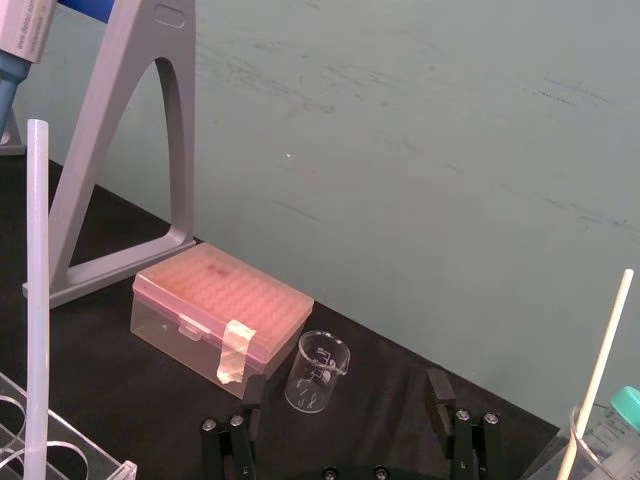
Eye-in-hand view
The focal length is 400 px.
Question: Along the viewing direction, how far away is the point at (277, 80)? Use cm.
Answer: 66.0 cm

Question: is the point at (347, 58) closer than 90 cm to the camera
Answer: yes

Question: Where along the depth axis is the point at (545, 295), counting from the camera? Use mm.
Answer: 609 mm

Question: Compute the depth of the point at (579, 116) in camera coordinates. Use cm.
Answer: 52.6 cm

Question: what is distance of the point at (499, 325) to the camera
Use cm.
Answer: 64.8 cm

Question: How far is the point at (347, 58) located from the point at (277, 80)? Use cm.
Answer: 12.6 cm

